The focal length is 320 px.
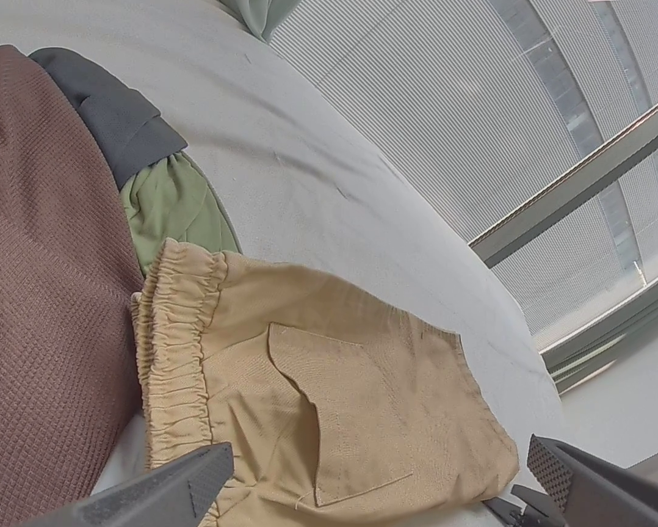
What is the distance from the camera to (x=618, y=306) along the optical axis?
4.647 feet

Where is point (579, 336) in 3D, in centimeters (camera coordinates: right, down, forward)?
(152.1, 43.2, 152.7)

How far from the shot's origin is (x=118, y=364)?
0.14 m

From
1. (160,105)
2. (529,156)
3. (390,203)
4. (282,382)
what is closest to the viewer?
(282,382)

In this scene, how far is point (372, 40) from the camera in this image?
97.4 centimetres

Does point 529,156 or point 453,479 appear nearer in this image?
point 453,479

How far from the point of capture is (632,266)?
137.3 cm

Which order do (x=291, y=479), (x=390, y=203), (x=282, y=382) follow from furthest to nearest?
(x=390, y=203), (x=282, y=382), (x=291, y=479)

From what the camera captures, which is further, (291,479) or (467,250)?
(467,250)

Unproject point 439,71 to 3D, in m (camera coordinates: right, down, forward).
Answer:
(0.381, -0.712, 1.020)

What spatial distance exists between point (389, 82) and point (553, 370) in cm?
189.5

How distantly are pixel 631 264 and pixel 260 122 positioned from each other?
2.10 m

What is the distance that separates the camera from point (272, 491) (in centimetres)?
12.7

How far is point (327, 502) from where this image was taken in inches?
5.43

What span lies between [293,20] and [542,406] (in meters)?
1.47

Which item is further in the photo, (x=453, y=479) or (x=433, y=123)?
(x=433, y=123)

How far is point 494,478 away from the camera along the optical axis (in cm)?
29.3

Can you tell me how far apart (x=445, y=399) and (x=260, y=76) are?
0.70 metres

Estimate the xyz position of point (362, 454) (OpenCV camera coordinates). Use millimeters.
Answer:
(18, 116, 172)

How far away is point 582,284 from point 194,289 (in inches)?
80.04

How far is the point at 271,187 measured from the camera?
395mm

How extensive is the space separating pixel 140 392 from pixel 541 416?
0.90 meters

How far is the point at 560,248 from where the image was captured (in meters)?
1.34
